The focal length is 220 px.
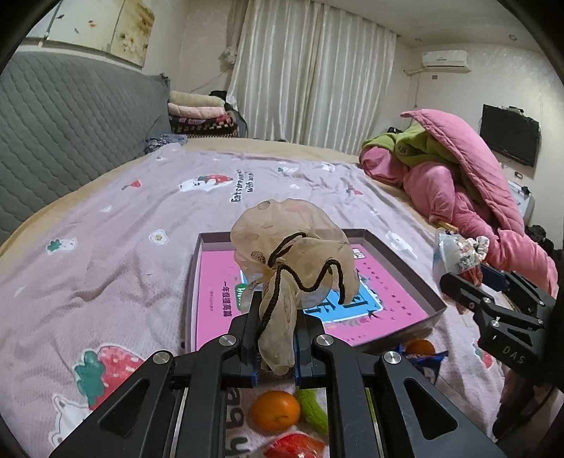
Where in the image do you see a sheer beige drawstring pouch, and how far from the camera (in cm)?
(292,242), 10.6 cm

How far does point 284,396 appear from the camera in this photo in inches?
5.49

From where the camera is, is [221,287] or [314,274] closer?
[314,274]

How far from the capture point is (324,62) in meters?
2.029

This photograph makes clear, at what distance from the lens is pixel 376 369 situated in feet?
0.206

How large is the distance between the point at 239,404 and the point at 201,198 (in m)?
0.443

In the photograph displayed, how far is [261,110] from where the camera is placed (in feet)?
7.790

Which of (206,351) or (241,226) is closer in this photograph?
(206,351)

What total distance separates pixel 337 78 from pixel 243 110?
132.1 cm

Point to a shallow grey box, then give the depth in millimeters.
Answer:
(394, 292), 279 millimeters

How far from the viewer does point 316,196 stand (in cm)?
60.3

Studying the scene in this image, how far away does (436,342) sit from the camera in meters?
0.204

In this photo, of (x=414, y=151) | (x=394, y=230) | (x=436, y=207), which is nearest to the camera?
(x=394, y=230)

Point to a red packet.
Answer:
[296,445]

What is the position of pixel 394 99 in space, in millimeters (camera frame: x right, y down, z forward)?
(1729, -2114, 2394)

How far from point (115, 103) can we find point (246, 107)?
192.8cm

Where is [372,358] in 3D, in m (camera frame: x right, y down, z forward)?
(0.035, 0.044, 0.068)

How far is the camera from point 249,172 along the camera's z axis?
69.9 cm

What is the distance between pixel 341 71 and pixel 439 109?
4.665 feet

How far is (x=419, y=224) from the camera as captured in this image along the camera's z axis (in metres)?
0.510
